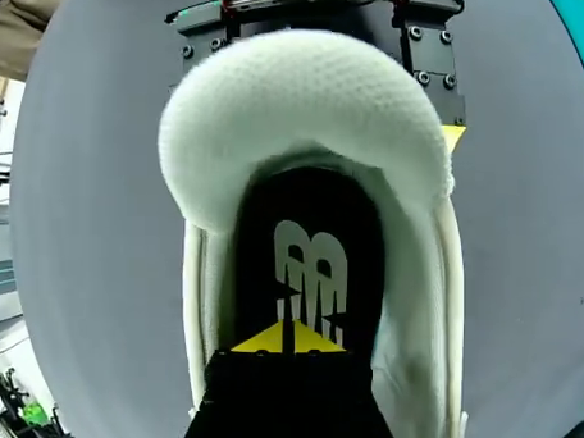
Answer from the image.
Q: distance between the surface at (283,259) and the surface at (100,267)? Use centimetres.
around 15.9 centimetres

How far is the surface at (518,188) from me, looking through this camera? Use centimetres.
around 11.9 centimetres

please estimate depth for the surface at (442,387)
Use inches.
around 2.6 inches

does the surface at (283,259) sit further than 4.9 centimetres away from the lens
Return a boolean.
true

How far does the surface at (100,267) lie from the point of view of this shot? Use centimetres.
around 16.8 centimetres

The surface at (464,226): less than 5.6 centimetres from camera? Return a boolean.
false

